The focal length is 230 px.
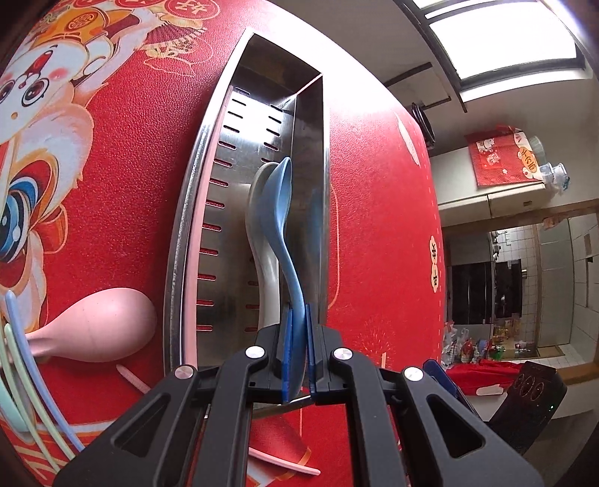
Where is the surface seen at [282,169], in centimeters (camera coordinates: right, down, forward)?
(-0.9, -4.7, 13.2)

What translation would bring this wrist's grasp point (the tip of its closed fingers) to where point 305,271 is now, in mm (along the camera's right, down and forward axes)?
(5, -20, 23)

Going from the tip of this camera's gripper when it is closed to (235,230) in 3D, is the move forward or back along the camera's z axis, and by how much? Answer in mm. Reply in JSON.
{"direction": "forward", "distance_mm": 20}

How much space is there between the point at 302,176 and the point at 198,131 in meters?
0.09

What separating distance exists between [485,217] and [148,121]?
217.3 cm

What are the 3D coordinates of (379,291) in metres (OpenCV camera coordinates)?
(0.097, 0.050, 0.257)

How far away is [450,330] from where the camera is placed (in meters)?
2.24

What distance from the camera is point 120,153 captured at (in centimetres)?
10.2

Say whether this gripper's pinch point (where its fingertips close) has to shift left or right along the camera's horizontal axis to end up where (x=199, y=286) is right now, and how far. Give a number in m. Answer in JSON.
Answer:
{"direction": "left", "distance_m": 0.059}

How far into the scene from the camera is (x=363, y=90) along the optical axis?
32.3 centimetres

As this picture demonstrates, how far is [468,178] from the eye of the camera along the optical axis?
4.237ft

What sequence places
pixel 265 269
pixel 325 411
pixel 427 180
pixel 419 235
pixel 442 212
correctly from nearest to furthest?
pixel 265 269, pixel 325 411, pixel 419 235, pixel 427 180, pixel 442 212

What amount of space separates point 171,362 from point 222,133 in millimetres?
153

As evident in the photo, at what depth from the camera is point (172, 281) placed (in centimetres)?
8.5

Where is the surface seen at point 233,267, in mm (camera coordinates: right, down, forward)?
(-42, 12, 146)

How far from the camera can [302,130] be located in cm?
18.5

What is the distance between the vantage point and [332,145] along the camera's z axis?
234 millimetres

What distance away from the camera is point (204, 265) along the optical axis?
0.438 ft

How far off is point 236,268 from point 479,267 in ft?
11.80

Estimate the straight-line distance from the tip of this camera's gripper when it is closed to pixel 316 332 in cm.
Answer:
3.6

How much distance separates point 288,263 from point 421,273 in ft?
1.06

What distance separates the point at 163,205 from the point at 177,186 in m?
0.02

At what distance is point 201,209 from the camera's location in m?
0.13

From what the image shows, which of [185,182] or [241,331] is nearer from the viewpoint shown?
[185,182]

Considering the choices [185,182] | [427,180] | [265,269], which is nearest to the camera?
[185,182]

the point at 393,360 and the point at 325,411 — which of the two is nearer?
the point at 325,411

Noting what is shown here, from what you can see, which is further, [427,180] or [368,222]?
[427,180]
